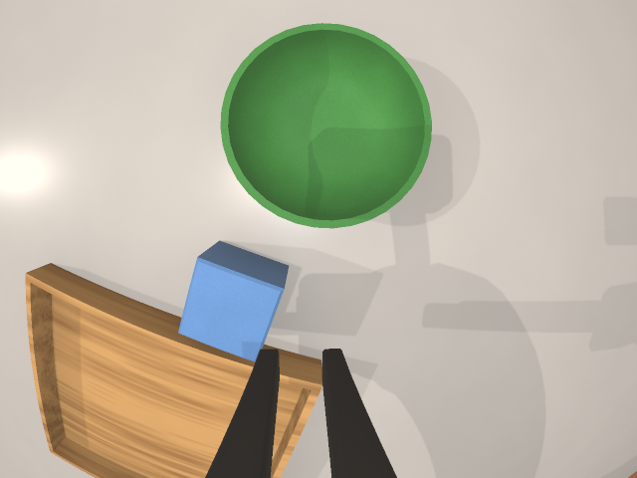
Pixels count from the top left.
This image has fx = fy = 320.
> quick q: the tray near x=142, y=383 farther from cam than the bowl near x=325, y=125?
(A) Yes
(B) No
A
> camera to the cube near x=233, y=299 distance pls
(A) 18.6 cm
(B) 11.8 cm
B
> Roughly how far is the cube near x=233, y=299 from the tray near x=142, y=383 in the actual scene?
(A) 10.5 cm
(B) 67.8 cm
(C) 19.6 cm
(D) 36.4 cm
A
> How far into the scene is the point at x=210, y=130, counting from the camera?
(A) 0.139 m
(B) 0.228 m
A
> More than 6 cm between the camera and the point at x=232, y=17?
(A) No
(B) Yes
B
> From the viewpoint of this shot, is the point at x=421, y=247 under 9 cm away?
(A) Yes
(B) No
B
